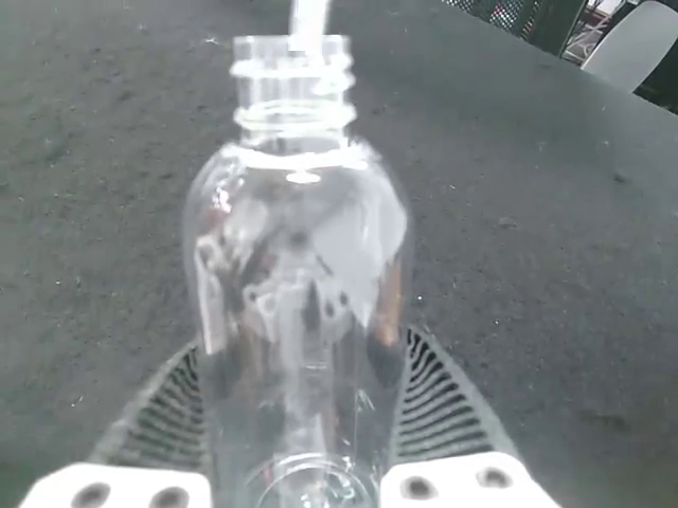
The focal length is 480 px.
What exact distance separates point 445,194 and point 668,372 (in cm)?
15.1

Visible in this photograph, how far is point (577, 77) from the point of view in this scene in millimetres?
368

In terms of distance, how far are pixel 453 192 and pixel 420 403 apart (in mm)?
222

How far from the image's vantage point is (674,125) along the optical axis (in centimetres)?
34.8

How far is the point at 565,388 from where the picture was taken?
0.783ft

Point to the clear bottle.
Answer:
(302,266)

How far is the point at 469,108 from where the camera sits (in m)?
0.341

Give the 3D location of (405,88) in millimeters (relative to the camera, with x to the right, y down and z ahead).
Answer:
(52, -117, 348)

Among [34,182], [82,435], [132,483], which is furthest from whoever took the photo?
[34,182]

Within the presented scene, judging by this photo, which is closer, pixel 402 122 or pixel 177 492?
pixel 177 492

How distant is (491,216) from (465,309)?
0.219 ft

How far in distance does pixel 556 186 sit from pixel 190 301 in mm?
234

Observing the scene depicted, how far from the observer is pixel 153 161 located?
0.297m

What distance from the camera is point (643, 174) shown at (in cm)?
31.9

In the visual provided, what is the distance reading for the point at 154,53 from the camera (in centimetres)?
35.1

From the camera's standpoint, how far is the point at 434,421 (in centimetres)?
9.1

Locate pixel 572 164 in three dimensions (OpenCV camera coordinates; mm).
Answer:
(158, -56, 319)

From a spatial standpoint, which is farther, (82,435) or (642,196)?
(642,196)
